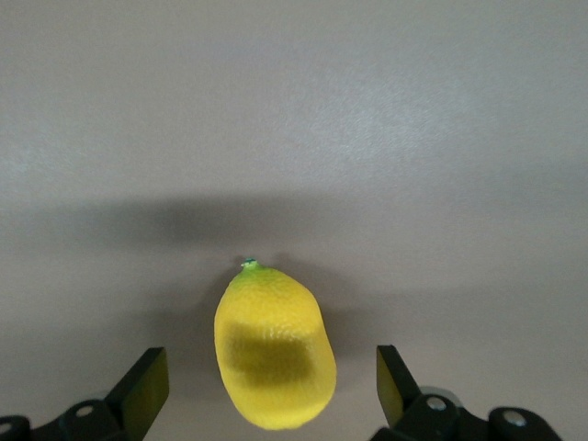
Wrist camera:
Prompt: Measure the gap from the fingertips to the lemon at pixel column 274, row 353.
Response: 0.2 in

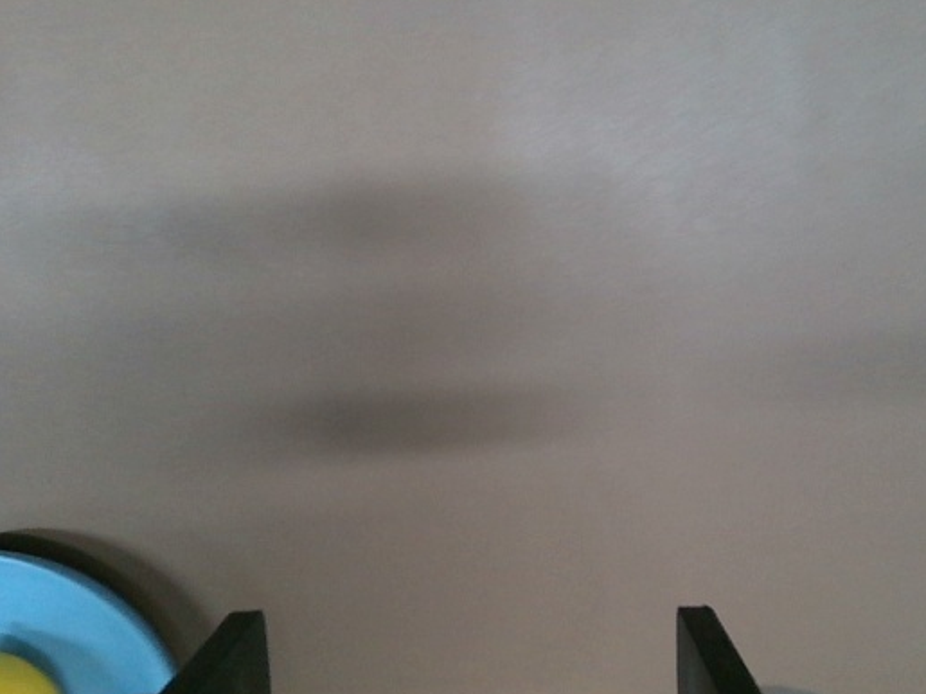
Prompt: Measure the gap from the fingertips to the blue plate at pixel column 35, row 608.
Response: 13.8 in

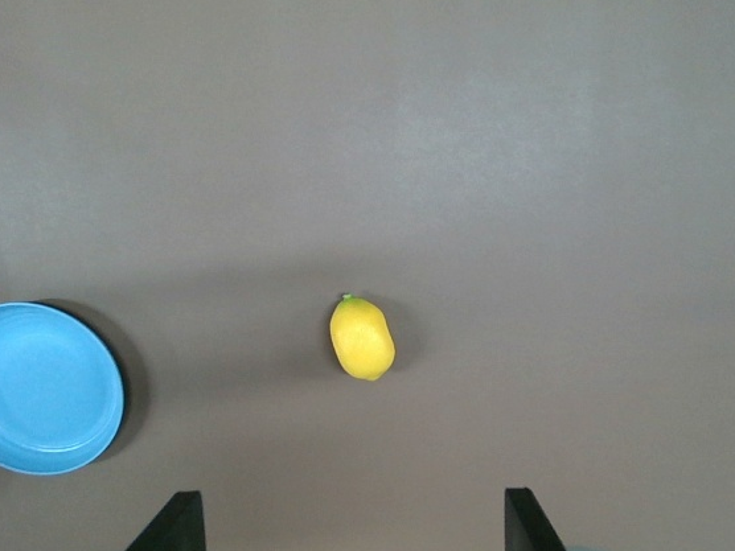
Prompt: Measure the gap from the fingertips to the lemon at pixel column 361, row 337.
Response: 13.6 in

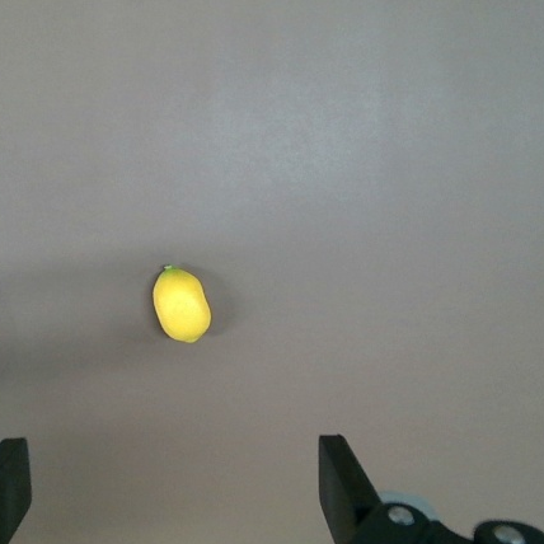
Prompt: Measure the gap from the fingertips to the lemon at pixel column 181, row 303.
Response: 15.2 in

